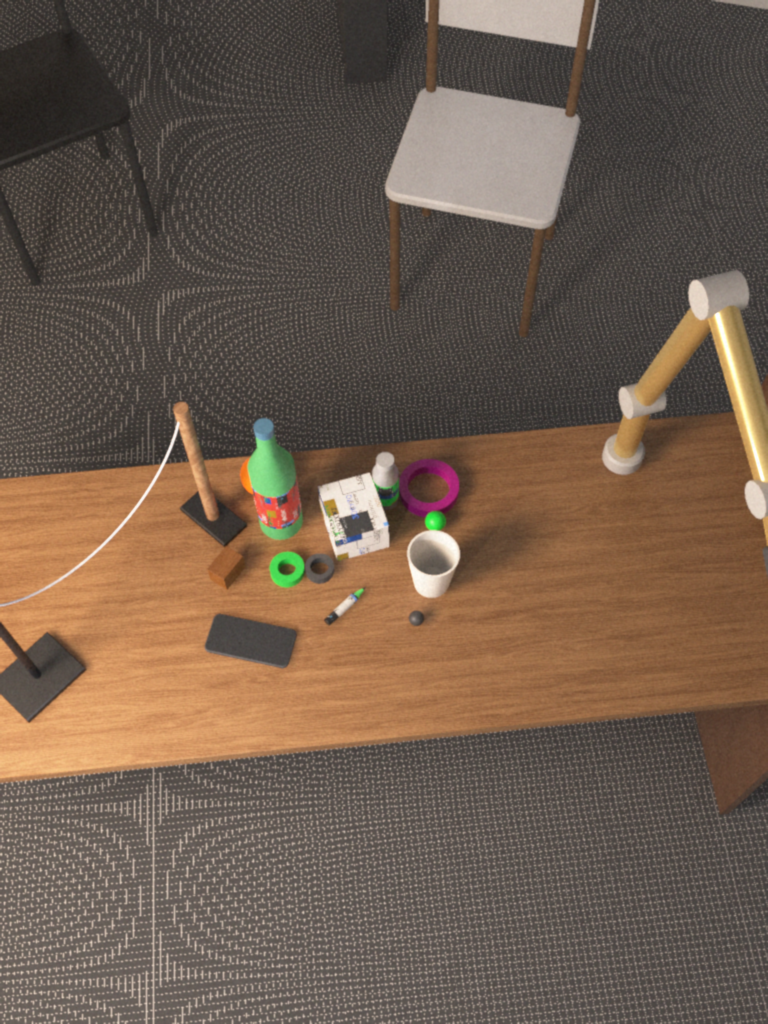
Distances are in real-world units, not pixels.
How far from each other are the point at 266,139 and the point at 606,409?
1443 mm

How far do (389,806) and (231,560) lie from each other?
0.89m

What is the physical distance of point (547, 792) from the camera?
2.48m

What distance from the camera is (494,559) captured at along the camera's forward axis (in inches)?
74.45

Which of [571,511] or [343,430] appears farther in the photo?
[343,430]

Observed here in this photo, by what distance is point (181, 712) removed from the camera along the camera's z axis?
1762 millimetres

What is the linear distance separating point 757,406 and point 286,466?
0.72 meters

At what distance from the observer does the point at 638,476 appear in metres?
1.97

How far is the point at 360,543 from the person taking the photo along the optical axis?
186.0 centimetres

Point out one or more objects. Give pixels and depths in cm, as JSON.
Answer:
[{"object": "marker", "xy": [343, 607], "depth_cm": 183.4}, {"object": "cup", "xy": [433, 561], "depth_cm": 186.7}]

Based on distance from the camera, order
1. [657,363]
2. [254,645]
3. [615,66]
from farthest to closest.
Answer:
[615,66]
[254,645]
[657,363]

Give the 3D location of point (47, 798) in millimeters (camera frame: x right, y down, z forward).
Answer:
(-765, 651, 2479)

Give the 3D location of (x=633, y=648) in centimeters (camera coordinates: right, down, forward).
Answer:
(41.4, 22.6, 180.9)

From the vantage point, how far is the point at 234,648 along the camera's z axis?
1806mm

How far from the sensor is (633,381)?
3.03 m

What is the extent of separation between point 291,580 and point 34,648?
43.7 centimetres

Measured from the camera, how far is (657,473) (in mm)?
1973

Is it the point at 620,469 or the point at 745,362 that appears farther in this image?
the point at 620,469
